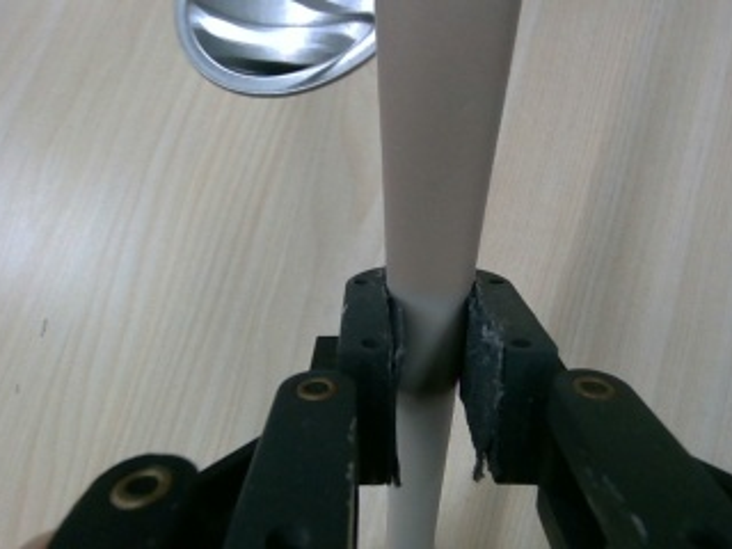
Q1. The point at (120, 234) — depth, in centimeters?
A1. 26.6 cm

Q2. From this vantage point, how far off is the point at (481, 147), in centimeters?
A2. 6.5 cm

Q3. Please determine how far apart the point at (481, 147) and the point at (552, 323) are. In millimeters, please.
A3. 150 mm

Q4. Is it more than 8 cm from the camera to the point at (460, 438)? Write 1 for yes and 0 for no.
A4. 1

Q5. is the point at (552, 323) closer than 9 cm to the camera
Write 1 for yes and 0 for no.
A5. 0

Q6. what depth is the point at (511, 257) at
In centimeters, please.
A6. 20.8 cm

